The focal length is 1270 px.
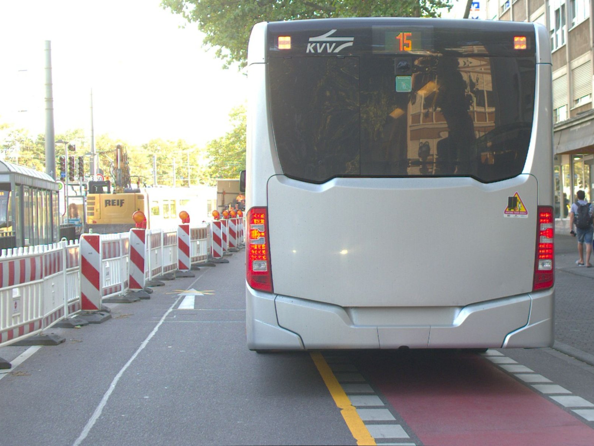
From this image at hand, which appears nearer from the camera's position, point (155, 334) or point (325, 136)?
point (325, 136)

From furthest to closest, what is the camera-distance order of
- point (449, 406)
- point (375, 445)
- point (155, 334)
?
point (155, 334)
point (449, 406)
point (375, 445)

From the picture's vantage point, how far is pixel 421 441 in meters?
8.37

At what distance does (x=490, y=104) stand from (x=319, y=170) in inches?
55.8

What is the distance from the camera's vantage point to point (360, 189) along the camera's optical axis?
9839 mm

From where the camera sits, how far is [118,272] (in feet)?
65.0

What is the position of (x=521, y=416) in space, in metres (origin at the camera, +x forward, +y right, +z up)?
(9.45, 1.67, -1.43)

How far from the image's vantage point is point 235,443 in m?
8.35

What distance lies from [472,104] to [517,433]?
2626 millimetres

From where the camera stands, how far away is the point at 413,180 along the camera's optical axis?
9.86m

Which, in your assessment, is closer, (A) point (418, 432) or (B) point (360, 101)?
(A) point (418, 432)

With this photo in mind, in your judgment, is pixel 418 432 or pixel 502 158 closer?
pixel 418 432

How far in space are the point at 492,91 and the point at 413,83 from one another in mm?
620

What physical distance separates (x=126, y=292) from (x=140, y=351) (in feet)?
21.8

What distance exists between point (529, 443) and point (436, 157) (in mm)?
2518

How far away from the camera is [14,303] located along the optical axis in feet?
42.5

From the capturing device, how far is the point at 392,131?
9860mm

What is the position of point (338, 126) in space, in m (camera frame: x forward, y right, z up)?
(9.82, 0.32, 0.74)

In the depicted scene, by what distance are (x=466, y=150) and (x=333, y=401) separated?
7.25ft

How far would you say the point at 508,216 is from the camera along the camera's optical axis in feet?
32.3

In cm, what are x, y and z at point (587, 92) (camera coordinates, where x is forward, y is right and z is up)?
(4446, 1021, 455)

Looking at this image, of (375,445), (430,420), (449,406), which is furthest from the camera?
(449,406)

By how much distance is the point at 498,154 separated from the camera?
32.3 ft
